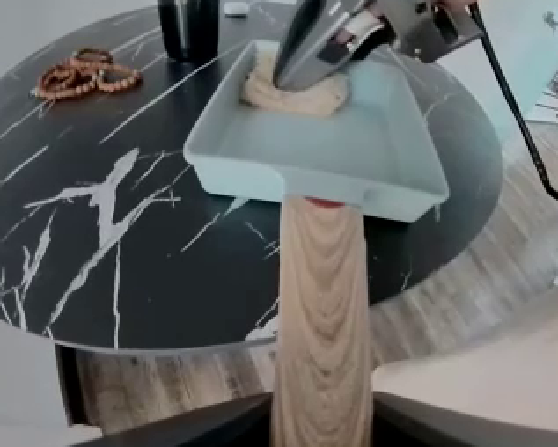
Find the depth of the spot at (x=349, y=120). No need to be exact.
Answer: approximately 24 cm
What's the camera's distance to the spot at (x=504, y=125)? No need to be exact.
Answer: approximately 157 cm
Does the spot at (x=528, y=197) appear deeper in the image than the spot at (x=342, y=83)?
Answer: yes
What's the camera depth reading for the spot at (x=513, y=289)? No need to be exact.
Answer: approximately 92 cm
